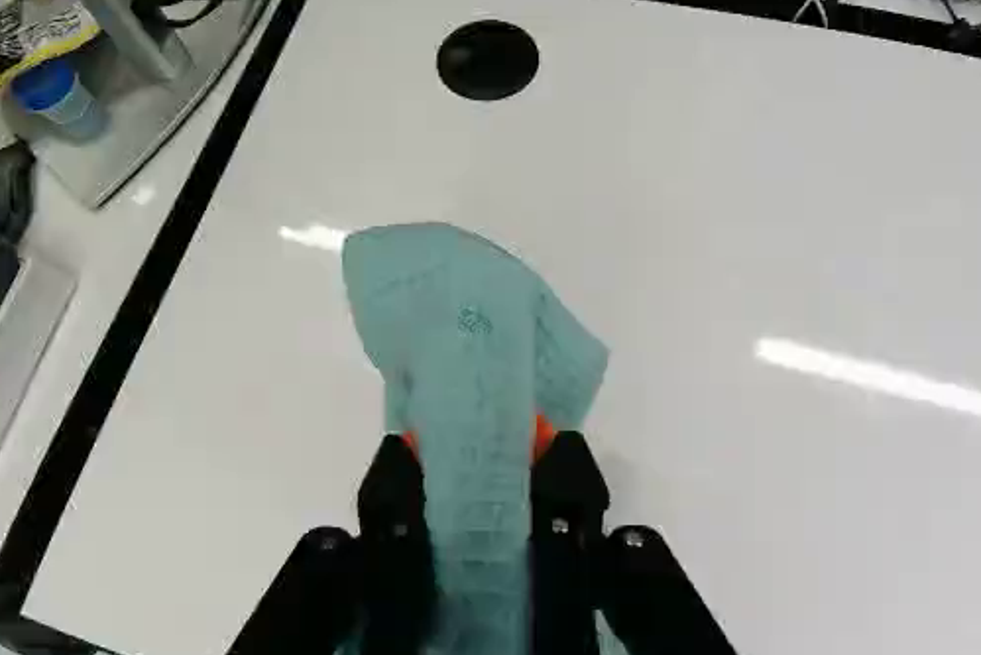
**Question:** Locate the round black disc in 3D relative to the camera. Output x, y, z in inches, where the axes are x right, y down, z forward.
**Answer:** (0.4, -9.6, 16.1)

